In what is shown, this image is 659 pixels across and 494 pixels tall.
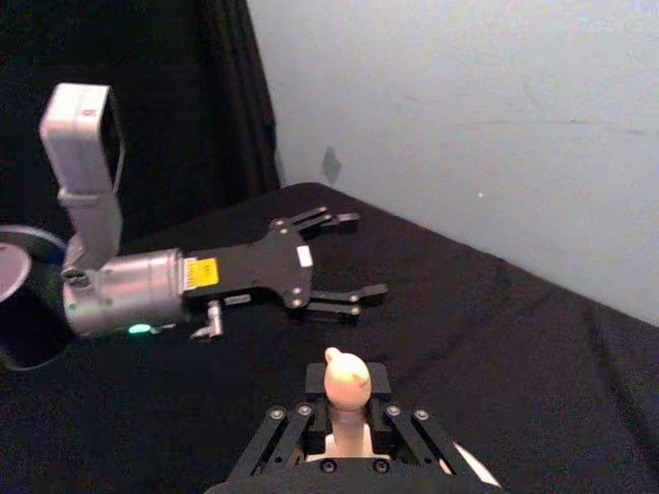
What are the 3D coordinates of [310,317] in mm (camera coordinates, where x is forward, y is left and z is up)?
(296, 12, -51)

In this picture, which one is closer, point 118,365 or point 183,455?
point 183,455

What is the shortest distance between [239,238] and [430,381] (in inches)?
15.52

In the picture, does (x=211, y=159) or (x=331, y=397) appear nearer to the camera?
(x=331, y=397)

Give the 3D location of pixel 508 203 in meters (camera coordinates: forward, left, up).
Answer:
(0.473, -0.212, 0.052)

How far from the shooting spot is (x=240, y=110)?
83.9 cm

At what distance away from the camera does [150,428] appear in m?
0.35

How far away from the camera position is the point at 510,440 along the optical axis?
0.30 metres

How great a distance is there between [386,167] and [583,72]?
1.007 feet

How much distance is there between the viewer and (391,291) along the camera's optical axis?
478mm

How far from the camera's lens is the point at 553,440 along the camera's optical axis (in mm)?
295

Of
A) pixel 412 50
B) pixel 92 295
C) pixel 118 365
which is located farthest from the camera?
pixel 412 50

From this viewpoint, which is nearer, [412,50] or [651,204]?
[651,204]

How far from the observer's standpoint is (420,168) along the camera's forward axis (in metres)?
0.57

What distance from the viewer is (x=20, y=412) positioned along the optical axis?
1.218 feet

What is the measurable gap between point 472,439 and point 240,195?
29.98 inches

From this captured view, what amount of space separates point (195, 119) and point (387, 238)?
0.51 metres

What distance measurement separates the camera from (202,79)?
0.81m

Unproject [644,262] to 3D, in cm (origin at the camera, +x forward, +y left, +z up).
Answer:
(37.5, -29.6, -1.5)

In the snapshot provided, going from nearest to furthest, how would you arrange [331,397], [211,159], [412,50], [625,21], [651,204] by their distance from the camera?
[331,397] → [625,21] → [651,204] → [412,50] → [211,159]

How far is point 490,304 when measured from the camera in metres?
0.43

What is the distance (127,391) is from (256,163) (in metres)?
0.61

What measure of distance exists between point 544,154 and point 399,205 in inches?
9.91
